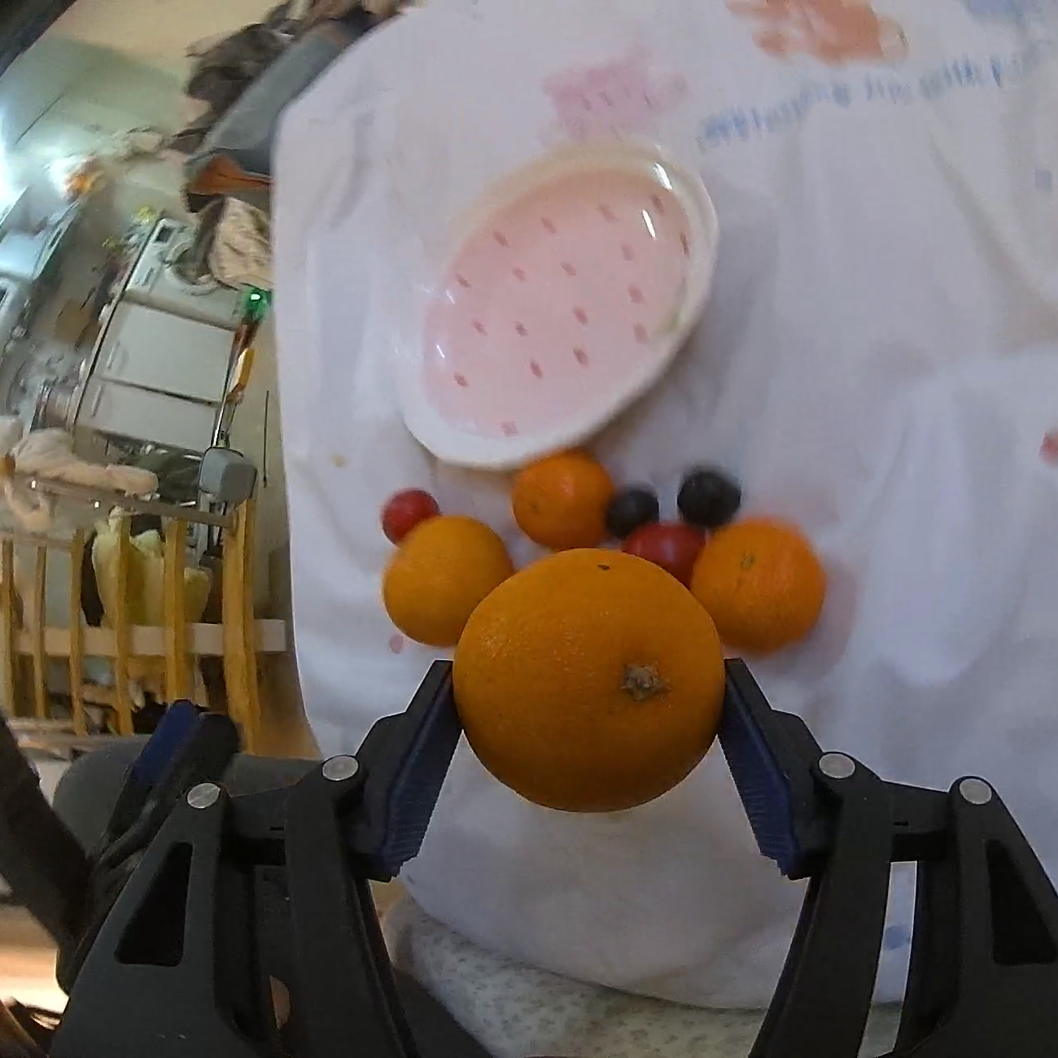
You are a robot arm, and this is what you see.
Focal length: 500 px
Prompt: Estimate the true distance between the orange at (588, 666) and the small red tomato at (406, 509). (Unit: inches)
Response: 7.1 in

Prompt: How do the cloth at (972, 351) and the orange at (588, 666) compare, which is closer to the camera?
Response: the orange

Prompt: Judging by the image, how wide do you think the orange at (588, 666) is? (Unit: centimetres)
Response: 5.8 cm

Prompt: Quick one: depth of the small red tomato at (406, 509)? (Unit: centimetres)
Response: 24.2 cm

